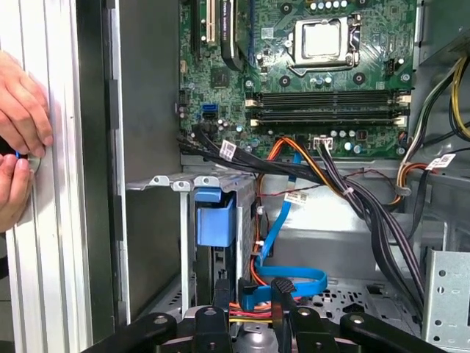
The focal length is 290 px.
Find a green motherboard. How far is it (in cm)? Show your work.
Location: (312, 71)
Endpoints: (180, 77), (412, 79)
Apparent span = sqrt((412 - 180)^2 + (79 - 77)^2) = 232 px
Actual span: about 24.6 cm
Depth = focal length * actual span / apparent span = 290 * 24.6 / 232 = 30.8 cm
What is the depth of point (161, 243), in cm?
30.5
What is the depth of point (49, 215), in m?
0.422
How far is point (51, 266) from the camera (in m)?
0.430
